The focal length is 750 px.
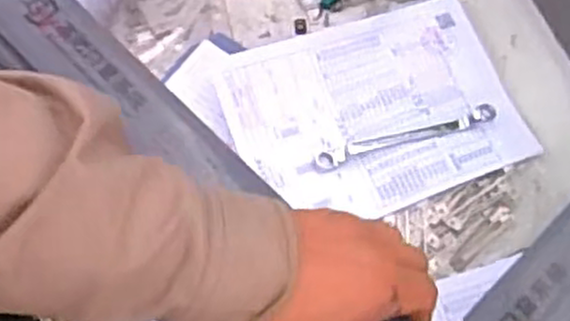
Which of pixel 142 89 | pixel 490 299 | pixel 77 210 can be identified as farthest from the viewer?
pixel 142 89

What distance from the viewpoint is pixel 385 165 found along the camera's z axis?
75.1 cm

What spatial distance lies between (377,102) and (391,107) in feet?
0.051

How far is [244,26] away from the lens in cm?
86.1

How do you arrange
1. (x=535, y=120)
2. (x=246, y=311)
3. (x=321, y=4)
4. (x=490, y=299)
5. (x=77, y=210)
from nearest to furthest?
(x=77, y=210)
(x=246, y=311)
(x=490, y=299)
(x=535, y=120)
(x=321, y=4)

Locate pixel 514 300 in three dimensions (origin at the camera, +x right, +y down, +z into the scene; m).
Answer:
(0.133, 0.082, 0.429)

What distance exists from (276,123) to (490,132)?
221 millimetres

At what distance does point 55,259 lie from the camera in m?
0.313

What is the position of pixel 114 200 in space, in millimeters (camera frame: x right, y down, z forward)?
(-70, 16, 318)

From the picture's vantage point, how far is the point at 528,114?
2.608ft

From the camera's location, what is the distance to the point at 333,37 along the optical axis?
80.6 centimetres

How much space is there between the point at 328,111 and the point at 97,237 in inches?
18.95

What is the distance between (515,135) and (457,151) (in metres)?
0.065

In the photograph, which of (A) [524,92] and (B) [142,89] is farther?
(A) [524,92]

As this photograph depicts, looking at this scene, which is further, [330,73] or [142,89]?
[330,73]

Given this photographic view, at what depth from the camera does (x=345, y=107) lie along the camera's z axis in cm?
77.8

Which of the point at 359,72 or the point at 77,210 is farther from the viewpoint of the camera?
the point at 359,72

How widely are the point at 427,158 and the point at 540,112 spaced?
0.140m

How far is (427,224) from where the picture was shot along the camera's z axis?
73.9 cm

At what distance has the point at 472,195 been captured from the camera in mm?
750

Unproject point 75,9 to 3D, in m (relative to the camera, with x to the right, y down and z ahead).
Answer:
(-0.141, -0.102, 0.526)

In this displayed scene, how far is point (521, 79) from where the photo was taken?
812 millimetres

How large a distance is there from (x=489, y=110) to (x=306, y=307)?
473mm
